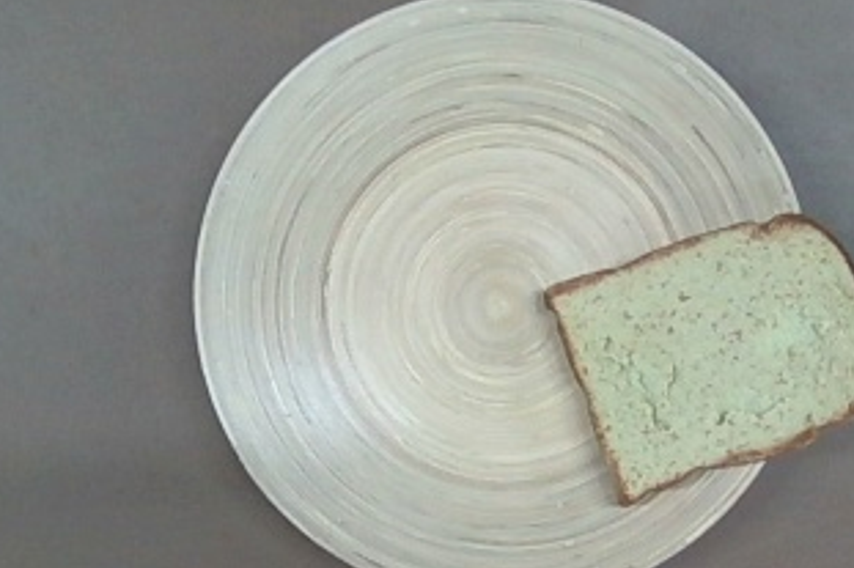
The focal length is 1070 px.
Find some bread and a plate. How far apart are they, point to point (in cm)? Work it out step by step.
Bread: pixel (718, 349), depth ~ 50.9 cm
Plate: pixel (481, 146), depth ~ 53.3 cm
Offset across the image ~ 15.4 cm
Depth offset = 53.3 - 50.9 = 2.4 cm
Total distance = sqrt(offset across the image**2 + depth offset**2) = sqrt(15.4**2 + 2.4**2) = 15.6 cm
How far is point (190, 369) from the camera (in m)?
0.567
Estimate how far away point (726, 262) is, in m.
0.503
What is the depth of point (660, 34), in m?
0.497
